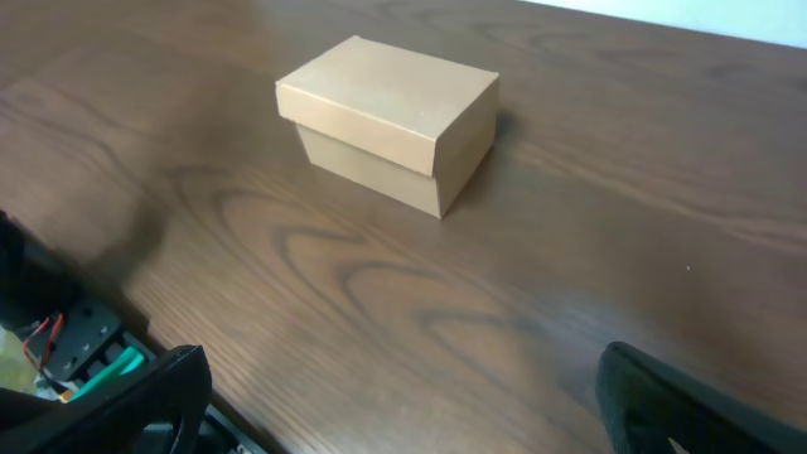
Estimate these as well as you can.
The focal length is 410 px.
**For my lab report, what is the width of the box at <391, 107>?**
About 0.162 meters, judging by the image.

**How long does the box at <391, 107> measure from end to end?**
around 0.241 meters

